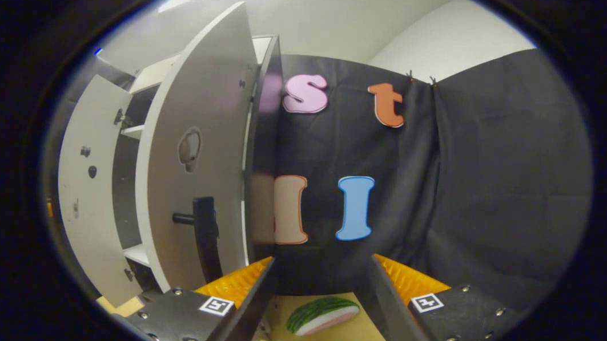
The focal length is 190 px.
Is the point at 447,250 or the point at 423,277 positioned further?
the point at 447,250

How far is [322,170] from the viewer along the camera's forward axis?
744 mm

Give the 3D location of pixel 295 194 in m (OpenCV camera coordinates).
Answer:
(-0.033, 0.110, 0.730)

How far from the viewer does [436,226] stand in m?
0.726

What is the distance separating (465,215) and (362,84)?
2.834 ft

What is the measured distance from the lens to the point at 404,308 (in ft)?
0.180

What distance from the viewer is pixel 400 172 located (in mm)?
778

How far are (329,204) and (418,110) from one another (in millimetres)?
740

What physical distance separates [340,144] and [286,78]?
0.424 meters

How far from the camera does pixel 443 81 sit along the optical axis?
70.7 cm

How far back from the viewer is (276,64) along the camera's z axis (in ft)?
1.575

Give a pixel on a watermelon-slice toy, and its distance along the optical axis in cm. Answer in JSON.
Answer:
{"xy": [323, 314], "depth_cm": 45.7}

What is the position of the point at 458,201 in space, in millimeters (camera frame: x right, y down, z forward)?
(723, 152, 621)

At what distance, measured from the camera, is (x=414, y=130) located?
784mm

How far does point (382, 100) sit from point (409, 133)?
0.755 feet

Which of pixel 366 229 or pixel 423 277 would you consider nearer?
pixel 423 277

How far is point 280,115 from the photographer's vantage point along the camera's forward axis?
0.730 metres
